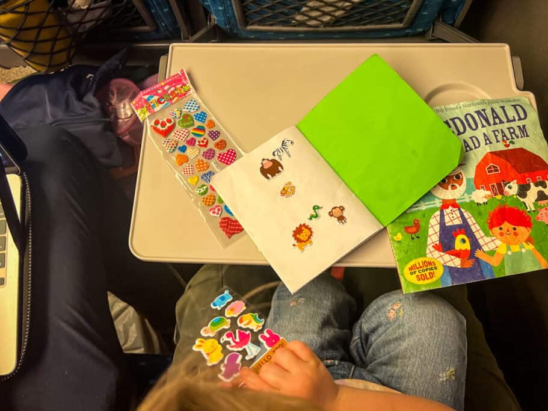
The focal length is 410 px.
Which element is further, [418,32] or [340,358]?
[418,32]

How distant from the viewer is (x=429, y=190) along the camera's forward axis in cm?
56

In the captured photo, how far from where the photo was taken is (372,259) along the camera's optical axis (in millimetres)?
558

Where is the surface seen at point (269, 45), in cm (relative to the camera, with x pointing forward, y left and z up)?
(67, 1, 26)

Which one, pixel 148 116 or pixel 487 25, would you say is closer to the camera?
pixel 148 116

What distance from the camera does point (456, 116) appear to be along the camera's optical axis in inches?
23.6

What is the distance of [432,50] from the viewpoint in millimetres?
651

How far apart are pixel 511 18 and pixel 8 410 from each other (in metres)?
1.12

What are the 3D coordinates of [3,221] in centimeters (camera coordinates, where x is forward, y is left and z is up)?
(65, 42, -2)

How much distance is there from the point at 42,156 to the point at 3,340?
30cm

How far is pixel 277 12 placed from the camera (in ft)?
2.51

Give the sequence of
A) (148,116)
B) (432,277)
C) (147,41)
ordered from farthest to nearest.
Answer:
(147,41)
(148,116)
(432,277)

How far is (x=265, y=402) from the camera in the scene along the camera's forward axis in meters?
0.39

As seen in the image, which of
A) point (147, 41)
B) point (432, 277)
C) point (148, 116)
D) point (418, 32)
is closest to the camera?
point (432, 277)

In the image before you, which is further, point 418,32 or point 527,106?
point 418,32

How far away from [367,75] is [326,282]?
34 cm

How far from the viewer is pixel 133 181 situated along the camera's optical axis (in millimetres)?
1045

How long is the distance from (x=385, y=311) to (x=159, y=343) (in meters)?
0.64

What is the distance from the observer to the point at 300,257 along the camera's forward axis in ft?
1.80

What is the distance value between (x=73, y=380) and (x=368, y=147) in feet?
1.75

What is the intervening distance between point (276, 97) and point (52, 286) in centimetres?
45

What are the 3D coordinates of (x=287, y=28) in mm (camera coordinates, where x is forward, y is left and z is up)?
(813, -27, 347)

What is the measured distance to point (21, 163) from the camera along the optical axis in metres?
0.66
